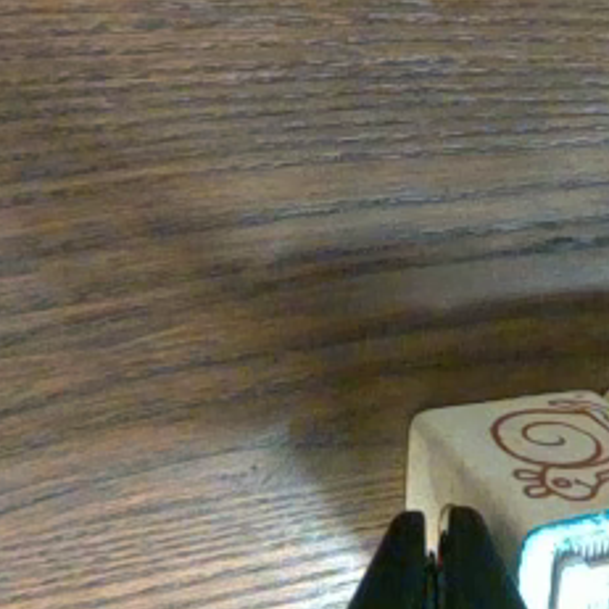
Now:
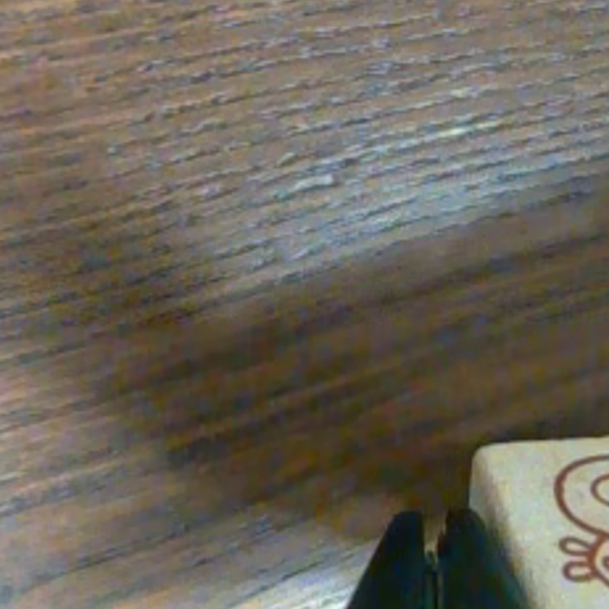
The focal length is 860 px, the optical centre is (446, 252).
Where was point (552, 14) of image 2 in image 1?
out of view
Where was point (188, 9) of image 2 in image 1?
out of view
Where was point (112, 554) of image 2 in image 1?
out of view
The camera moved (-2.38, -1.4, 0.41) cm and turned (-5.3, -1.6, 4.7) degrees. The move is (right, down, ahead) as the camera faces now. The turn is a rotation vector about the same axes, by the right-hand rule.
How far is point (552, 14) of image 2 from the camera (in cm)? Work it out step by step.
In image 1: out of view, so can't triangulate
Depth by eye ≈ 9.2 cm
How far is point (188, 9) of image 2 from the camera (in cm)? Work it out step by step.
In image 1: out of view, so can't triangulate
Depth by eye ≈ 7.7 cm
